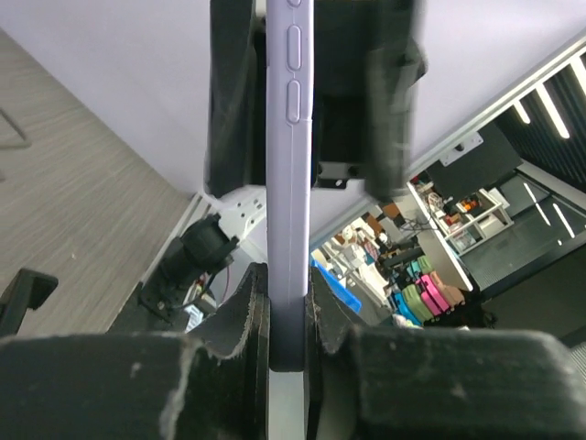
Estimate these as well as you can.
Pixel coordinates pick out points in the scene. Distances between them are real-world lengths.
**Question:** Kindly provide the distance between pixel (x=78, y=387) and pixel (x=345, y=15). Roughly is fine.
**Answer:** Estimated: 20 centimetres.

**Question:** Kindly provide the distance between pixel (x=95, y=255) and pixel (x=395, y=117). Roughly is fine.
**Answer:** Estimated: 53 centimetres.

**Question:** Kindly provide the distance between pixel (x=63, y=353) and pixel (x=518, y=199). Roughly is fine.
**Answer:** Estimated: 549 centimetres.

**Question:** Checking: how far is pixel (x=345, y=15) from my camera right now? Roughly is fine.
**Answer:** Approximately 18 centimetres.

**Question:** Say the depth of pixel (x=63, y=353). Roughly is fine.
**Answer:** Somewhere near 3 centimetres.

